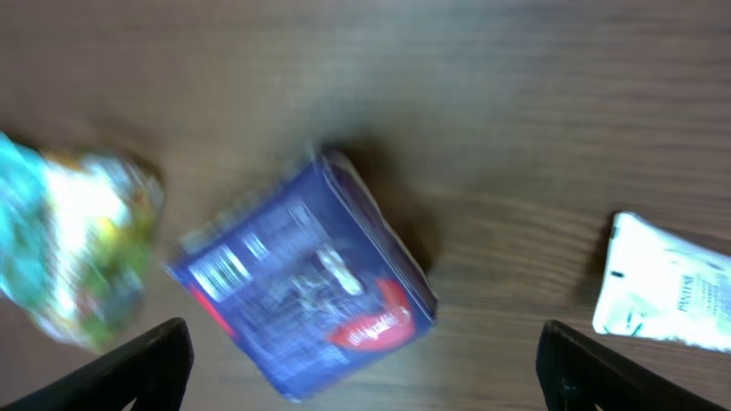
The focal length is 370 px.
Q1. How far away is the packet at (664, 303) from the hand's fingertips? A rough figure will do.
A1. about 10 inches

